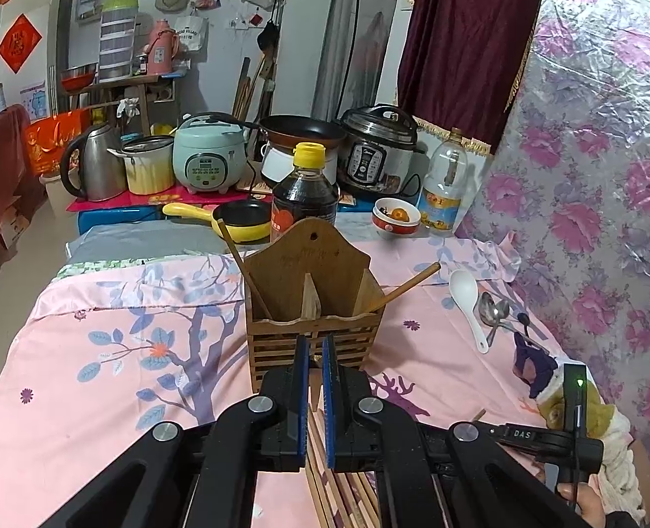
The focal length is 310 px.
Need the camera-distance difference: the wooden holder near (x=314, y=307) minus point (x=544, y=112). -7.0 in
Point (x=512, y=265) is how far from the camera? 26.3 in
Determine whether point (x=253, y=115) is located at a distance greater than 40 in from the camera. yes
